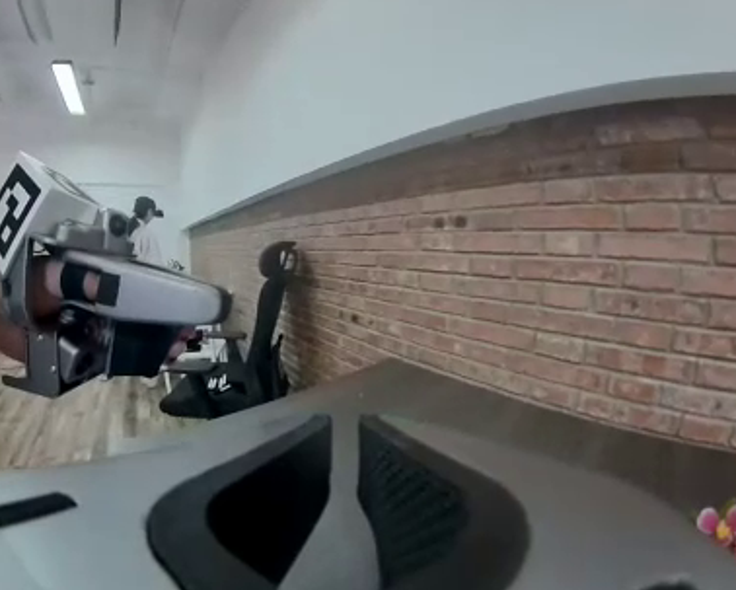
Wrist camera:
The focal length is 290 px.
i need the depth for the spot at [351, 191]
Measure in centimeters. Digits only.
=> 108.0
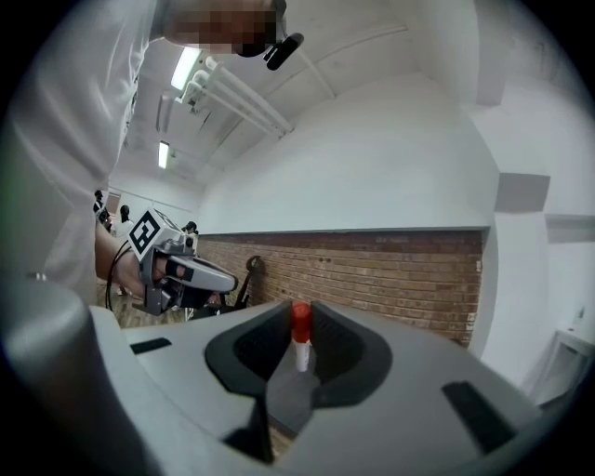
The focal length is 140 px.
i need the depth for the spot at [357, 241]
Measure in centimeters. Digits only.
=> 96.9
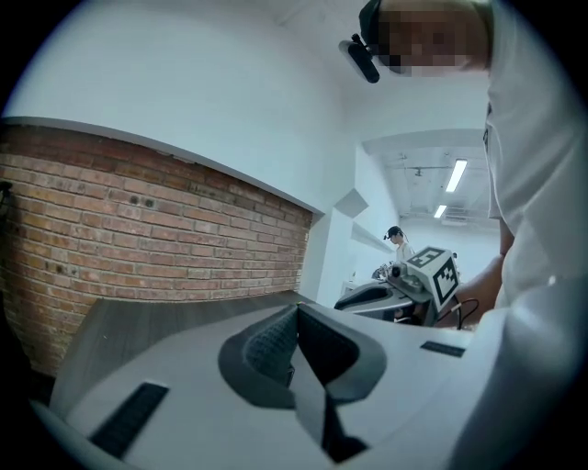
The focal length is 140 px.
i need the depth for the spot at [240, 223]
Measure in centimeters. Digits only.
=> 72.8
